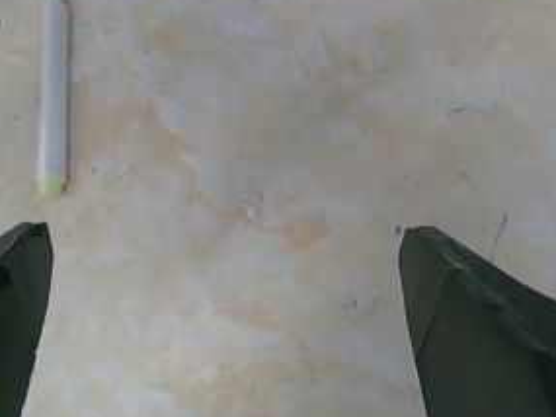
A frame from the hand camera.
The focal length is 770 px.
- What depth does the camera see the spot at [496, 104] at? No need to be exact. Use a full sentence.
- In this image, the depth of the spot at [496, 104] is roughly 13 inches.
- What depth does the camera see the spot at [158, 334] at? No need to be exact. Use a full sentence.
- In this image, the depth of the spot at [158, 334] is roughly 13 inches.
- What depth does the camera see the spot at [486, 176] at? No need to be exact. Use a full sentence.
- In this image, the depth of the spot at [486, 176] is roughly 13 inches.
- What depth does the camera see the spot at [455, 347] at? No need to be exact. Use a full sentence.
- In this image, the depth of the spot at [455, 347] is roughly 5 inches.
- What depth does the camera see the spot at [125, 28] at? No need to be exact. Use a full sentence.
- In this image, the depth of the spot at [125, 28] is roughly 14 inches.
